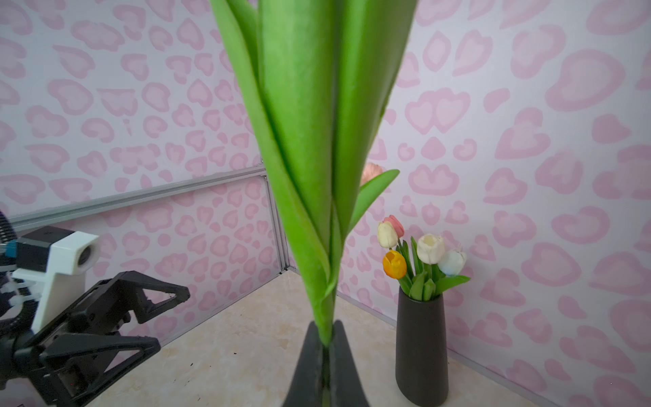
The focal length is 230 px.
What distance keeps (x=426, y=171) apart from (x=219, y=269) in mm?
730

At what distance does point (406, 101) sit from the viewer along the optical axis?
48.3 centimetres

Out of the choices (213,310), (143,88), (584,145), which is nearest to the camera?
(584,145)

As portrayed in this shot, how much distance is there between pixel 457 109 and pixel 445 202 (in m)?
0.170

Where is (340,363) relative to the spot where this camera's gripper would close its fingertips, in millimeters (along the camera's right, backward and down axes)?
(6, 24, -5)

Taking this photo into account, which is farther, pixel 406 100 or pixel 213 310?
pixel 213 310

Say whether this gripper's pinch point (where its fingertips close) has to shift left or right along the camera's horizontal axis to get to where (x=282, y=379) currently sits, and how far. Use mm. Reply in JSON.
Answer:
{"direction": "left", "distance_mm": 90}

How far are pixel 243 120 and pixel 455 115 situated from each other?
0.665 m

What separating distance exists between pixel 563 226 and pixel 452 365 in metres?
0.337

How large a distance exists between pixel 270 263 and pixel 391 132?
0.693m

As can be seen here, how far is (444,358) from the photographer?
0.402 meters

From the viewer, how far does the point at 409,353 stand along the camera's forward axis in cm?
41.3

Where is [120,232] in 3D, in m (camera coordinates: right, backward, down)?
(-0.547, -0.613, 0.069)

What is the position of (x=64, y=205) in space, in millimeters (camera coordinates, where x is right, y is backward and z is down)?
(-607, -534, 1)

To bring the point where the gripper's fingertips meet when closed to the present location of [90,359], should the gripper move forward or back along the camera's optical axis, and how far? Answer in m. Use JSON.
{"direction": "forward", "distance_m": 0.120}

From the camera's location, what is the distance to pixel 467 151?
16.76 inches

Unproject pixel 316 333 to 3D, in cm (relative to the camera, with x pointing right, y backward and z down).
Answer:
(-0.3, -8.4, 4.4)

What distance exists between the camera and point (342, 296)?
75.9 centimetres

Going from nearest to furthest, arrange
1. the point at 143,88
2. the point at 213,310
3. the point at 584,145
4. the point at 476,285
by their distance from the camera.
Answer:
the point at 584,145
the point at 476,285
the point at 143,88
the point at 213,310

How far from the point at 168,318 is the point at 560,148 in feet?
3.313

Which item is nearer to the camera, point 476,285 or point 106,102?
point 476,285

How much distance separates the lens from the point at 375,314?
0.667 m

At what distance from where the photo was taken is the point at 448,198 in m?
0.469

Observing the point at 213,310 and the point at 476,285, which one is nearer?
the point at 476,285

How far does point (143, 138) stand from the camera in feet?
2.048

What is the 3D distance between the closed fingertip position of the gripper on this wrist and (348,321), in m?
0.608

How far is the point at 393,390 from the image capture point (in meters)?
0.461
